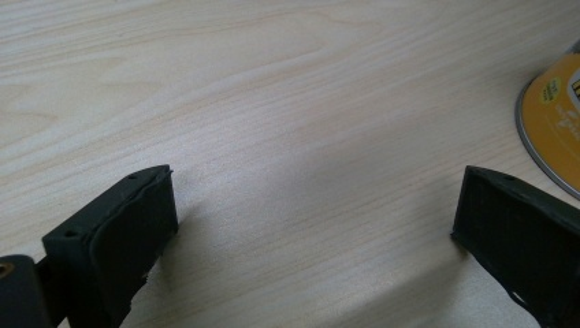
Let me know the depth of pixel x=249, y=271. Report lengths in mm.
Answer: About 94 mm from the camera.
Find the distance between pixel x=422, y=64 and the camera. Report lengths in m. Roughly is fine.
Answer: Roughly 0.13 m.
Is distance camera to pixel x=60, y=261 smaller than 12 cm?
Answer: Yes.
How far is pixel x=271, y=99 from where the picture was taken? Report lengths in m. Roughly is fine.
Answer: The depth is 0.12 m.
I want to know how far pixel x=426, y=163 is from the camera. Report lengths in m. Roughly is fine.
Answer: Looks like 0.11 m.
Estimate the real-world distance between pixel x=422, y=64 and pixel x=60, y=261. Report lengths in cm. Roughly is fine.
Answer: Close to 14 cm.
